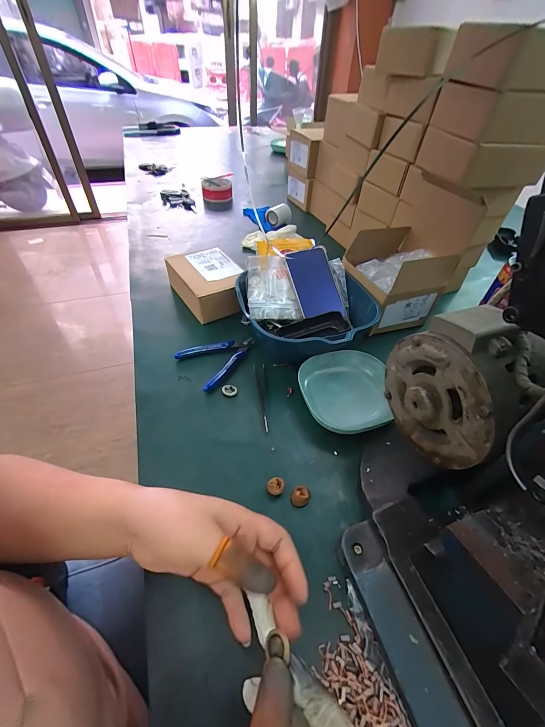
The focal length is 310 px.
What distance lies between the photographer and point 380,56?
0.491 metres

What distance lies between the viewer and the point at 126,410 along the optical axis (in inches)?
50.55

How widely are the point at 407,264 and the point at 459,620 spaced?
15.62 inches

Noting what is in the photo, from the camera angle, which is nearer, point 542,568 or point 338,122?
point 542,568

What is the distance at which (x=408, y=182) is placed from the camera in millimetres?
529

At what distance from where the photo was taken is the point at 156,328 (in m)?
0.539

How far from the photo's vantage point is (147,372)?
0.461 meters

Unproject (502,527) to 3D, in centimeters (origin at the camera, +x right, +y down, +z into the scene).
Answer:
(16.2, 11.5, 21.8)

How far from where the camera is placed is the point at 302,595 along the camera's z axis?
0.746 feet

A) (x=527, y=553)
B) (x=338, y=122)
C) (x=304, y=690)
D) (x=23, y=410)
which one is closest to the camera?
(x=304, y=690)

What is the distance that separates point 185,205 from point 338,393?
759 mm

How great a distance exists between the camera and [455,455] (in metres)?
0.278

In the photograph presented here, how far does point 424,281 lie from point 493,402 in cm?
29.2

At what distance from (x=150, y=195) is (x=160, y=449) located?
890 millimetres

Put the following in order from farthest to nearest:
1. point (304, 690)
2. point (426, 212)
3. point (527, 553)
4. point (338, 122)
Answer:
point (338, 122) → point (426, 212) → point (527, 553) → point (304, 690)

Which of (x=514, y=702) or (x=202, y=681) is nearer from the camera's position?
(x=514, y=702)

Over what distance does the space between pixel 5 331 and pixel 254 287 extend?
1.848 metres

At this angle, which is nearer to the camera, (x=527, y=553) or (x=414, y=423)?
(x=527, y=553)

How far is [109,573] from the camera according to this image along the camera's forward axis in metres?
0.348

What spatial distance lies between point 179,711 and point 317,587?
0.135 metres

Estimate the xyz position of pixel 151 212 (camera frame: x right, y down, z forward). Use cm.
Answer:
(-33.9, -42.3, 86.8)

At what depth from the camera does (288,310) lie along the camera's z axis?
1.678ft

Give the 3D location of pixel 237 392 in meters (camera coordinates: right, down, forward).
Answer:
(-0.049, 0.041, 0.438)
